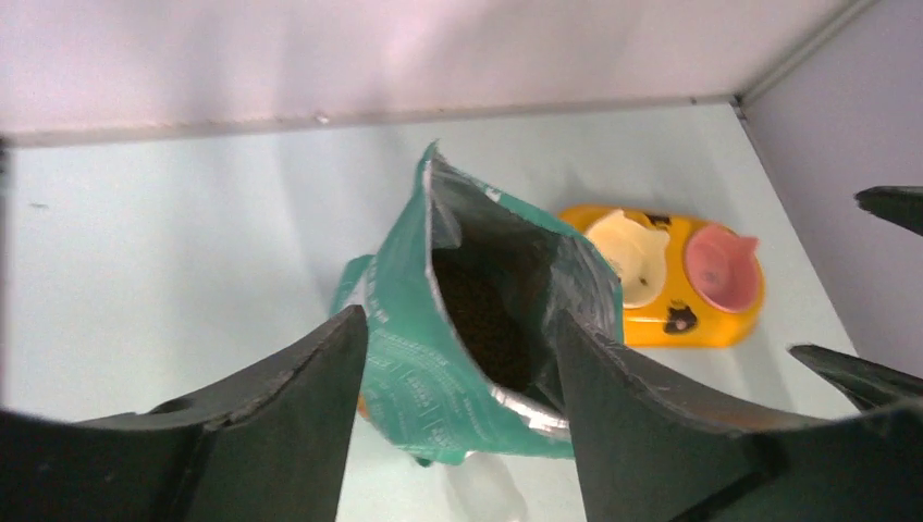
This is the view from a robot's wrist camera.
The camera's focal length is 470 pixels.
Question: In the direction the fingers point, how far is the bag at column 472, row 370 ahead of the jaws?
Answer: 19 mm

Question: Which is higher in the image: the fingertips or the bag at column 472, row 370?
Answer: the fingertips

